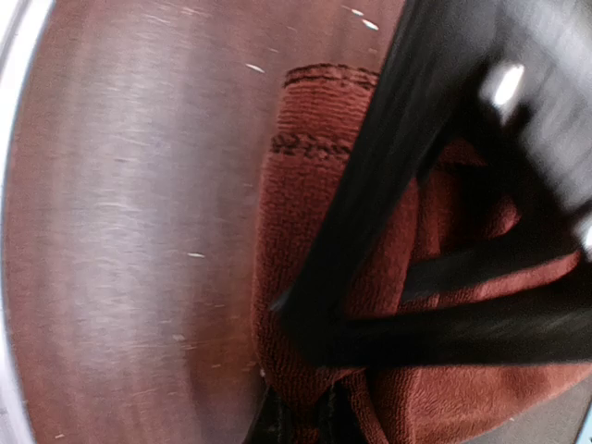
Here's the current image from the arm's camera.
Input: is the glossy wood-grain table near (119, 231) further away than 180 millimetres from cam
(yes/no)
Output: No.
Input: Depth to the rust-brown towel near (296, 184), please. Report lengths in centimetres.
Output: Around 7.2 centimetres.
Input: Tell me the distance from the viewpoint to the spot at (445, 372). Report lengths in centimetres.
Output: Around 11.5 centimetres.
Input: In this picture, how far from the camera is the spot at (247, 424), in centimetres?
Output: Around 10.2 centimetres.
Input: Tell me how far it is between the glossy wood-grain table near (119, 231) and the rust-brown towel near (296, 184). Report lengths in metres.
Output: Around 0.059 metres.
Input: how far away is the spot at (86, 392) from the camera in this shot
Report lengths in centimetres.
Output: Around 8.5 centimetres.
